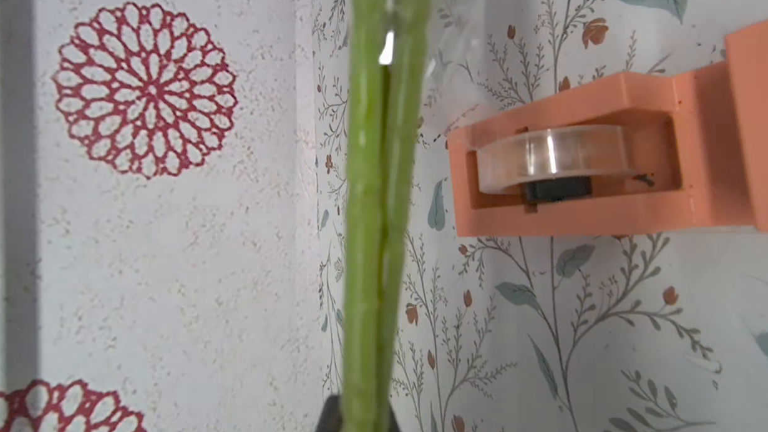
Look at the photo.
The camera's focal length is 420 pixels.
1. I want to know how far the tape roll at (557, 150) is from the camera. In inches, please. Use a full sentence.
The camera is separated from the tape roll at (557, 150) by 5.0 in.
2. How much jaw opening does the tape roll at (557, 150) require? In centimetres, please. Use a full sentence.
A grasp on the tape roll at (557, 150) requires a jaw opening of about 1.4 cm.
